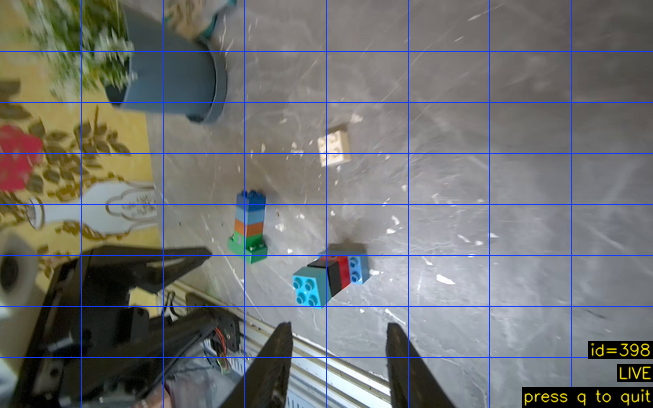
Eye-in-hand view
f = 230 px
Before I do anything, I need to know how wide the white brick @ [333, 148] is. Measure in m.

0.036 m

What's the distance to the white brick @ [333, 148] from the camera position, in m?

0.270 m

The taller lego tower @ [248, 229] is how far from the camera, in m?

0.361 m

